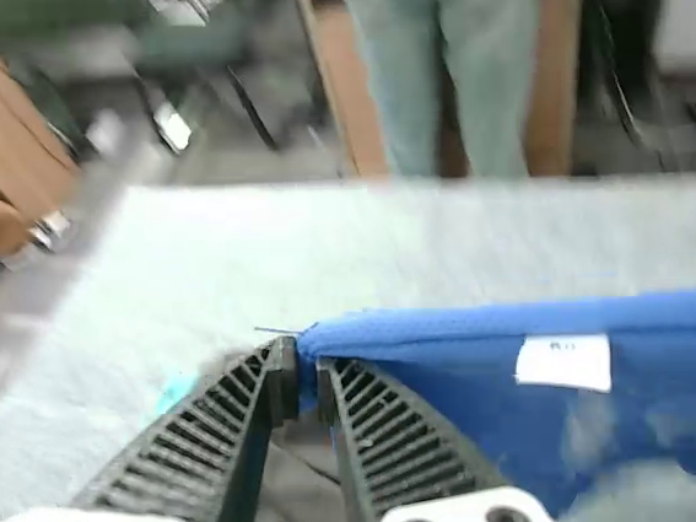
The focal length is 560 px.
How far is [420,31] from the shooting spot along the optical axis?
3.404ft

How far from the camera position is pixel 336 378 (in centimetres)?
11.9

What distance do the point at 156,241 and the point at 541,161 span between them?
1.096 m

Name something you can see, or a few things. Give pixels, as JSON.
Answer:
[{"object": "blue shirt", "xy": [502, 392]}]

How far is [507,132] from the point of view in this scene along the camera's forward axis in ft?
3.743

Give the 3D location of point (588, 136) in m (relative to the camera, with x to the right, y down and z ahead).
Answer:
(0.757, -0.391, 1.789)

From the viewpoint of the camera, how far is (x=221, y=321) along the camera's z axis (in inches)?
22.23

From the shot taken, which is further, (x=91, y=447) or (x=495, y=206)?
(x=495, y=206)

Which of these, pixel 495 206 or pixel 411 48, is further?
pixel 411 48

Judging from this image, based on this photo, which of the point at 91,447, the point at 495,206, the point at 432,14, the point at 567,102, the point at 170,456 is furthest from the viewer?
the point at 567,102

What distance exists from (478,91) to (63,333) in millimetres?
839

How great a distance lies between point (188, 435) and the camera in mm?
97

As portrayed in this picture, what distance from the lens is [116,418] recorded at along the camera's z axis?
50.9 cm

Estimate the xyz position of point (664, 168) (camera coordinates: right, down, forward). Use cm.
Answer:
(90.4, -26.4, 163.2)

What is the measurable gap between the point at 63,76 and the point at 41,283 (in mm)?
910

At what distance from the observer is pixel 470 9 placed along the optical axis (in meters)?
0.963

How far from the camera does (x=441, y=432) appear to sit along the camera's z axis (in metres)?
0.096

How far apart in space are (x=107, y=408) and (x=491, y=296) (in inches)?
14.65
